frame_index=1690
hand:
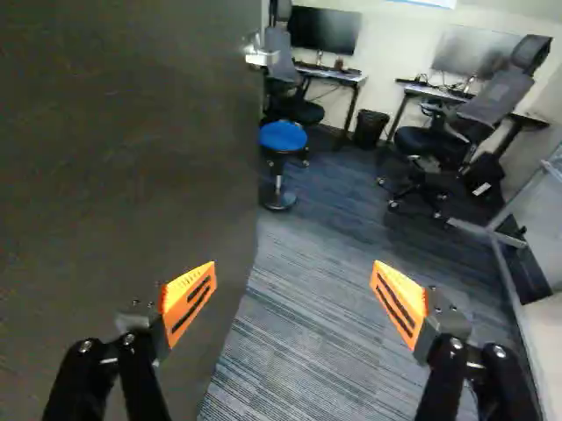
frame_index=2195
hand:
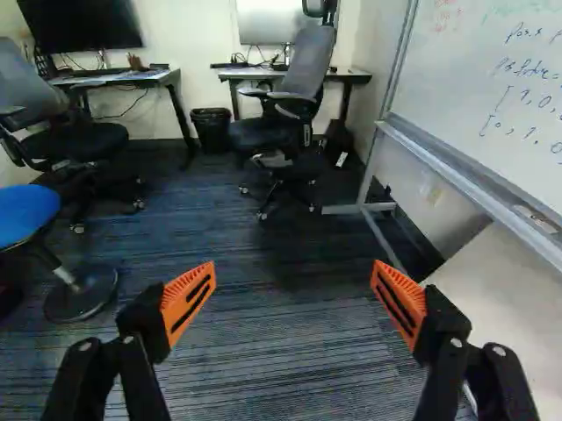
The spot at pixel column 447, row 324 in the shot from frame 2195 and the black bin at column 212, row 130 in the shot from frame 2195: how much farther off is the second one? 1.98 metres.
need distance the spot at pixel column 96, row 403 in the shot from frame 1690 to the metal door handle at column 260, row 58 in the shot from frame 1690 0.63 metres.
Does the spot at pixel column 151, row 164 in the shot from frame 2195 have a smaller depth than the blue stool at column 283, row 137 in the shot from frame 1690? No.
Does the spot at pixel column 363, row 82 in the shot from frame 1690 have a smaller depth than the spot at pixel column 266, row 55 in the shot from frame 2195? No.
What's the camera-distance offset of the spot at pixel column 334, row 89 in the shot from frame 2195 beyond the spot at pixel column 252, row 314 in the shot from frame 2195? 1.18 metres.
